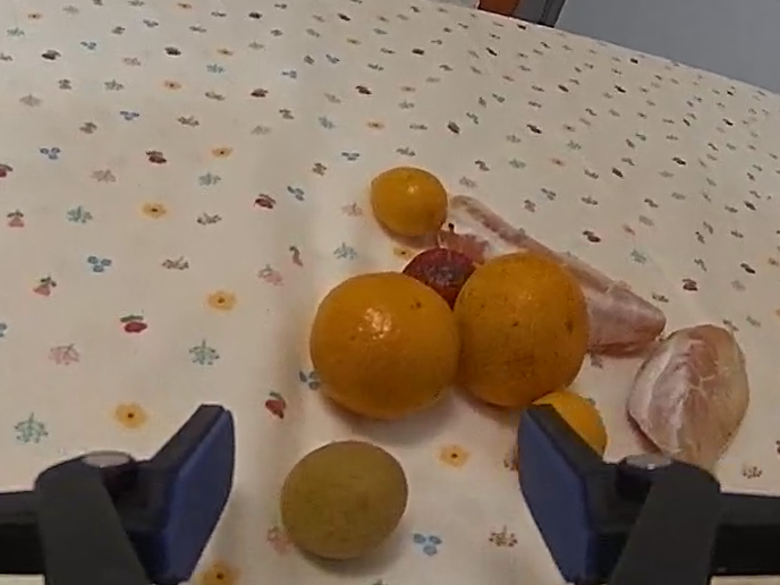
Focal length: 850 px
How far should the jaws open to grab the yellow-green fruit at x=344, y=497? 2.7 centimeters
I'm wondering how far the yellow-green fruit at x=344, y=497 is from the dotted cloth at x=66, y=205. 13.5 centimeters
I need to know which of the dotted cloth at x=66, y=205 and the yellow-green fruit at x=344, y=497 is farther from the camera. the dotted cloth
